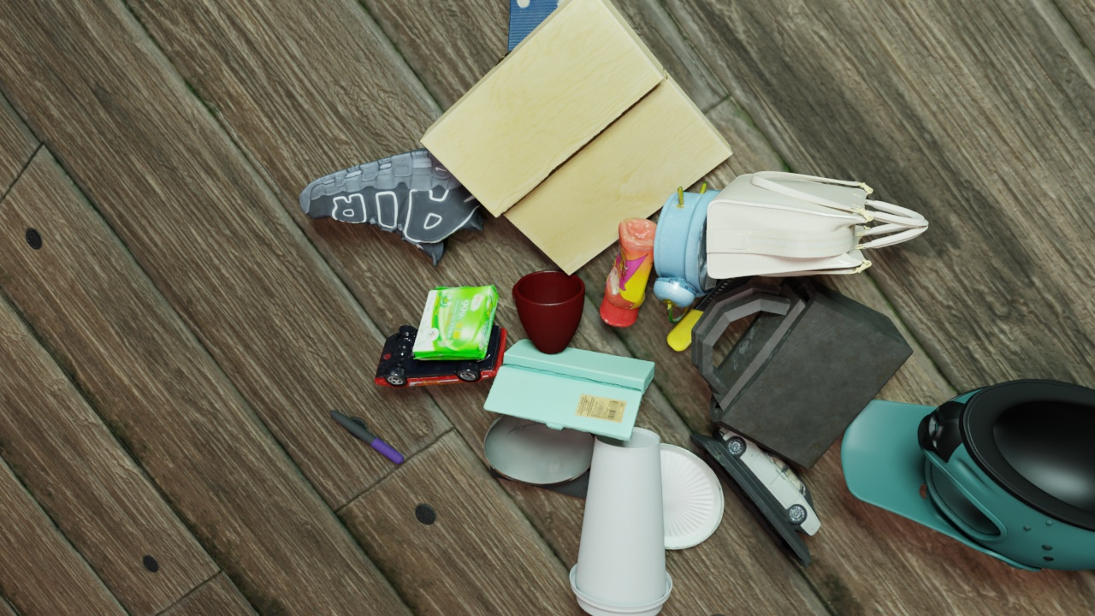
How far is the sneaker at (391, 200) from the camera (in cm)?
100.5
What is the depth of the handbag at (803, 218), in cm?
79.4
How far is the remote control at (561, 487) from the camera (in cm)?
109.2
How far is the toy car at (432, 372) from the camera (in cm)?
105.6
